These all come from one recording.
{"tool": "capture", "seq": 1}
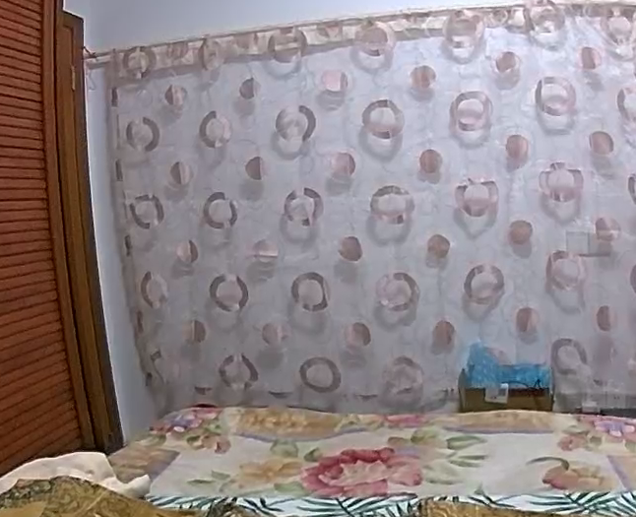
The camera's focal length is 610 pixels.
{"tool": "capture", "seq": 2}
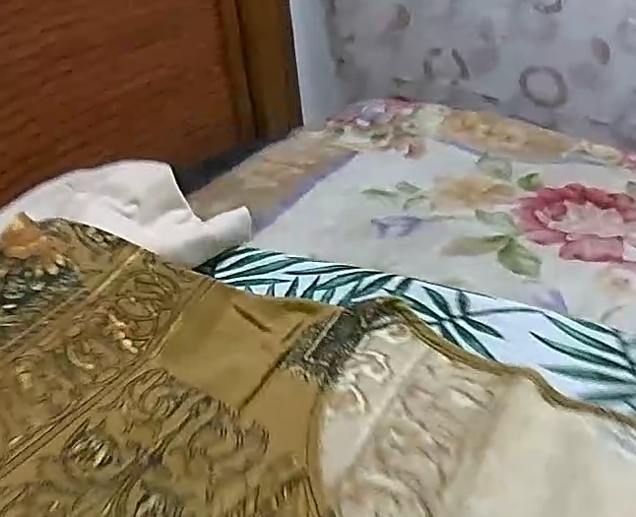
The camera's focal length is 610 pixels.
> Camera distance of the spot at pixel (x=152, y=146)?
1.12 metres
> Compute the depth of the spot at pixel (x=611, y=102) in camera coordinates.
1.58 metres
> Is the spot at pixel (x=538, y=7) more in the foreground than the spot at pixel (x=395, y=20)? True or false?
true
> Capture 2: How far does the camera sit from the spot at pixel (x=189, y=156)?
1.21 metres
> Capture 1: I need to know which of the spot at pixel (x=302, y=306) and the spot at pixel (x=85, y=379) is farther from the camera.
the spot at pixel (x=302, y=306)
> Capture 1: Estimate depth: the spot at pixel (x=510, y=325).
2.04 metres
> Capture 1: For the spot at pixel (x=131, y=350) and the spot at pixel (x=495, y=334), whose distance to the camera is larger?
the spot at pixel (x=131, y=350)
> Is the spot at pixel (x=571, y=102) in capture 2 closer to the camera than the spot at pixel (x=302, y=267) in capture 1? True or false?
true
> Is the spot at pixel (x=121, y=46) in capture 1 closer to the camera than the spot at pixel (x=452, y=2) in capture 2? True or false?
false
